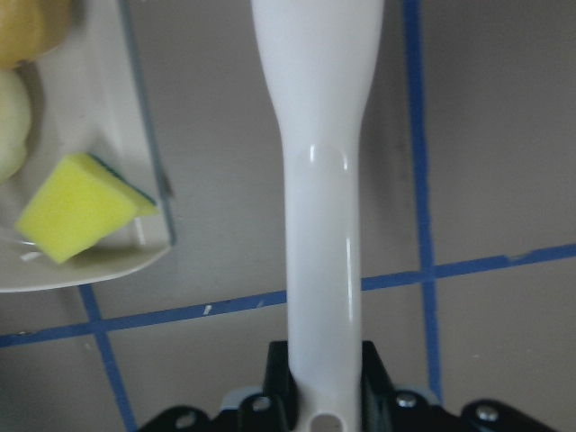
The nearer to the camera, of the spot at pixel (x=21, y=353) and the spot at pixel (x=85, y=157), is the spot at pixel (x=85, y=157).
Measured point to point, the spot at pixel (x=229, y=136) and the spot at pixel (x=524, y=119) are 18.5 centimetres apart.
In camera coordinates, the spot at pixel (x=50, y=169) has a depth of 27.1 centimetres.
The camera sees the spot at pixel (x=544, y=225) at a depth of 28.1 centimetres.
